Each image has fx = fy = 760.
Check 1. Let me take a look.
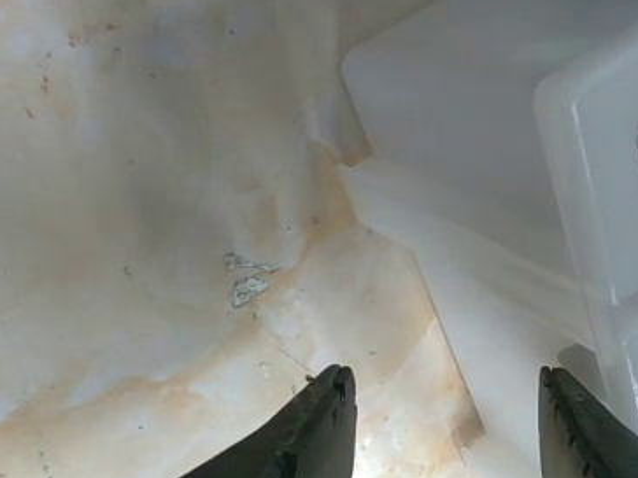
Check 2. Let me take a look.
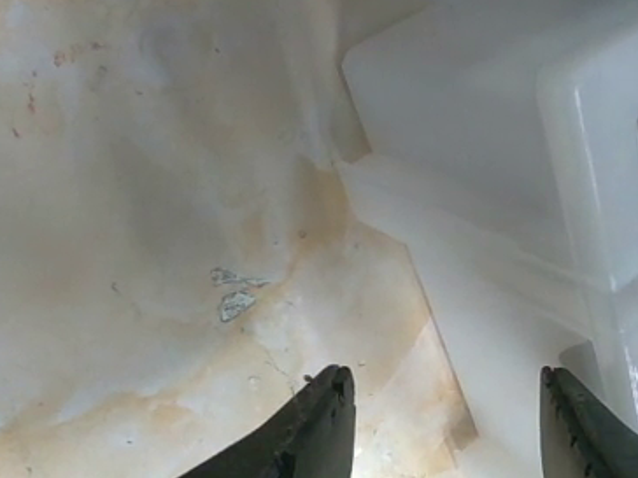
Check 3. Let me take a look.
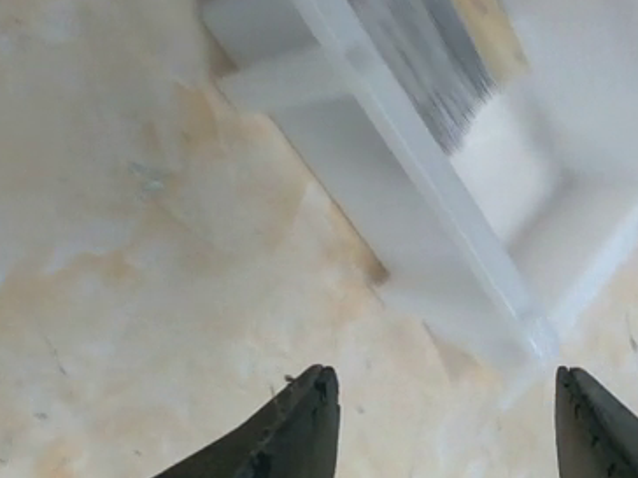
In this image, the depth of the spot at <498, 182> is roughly 0.308 m.
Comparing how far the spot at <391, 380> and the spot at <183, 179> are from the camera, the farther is the spot at <391, 380>.
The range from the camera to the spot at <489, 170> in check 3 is 0.305 m.
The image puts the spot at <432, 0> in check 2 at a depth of 0.162 m.
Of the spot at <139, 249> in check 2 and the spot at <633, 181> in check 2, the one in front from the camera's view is the spot at <633, 181> in check 2.
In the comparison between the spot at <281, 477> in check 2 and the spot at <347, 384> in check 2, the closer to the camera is the spot at <281, 477> in check 2.
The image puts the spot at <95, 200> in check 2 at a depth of 0.143 m.
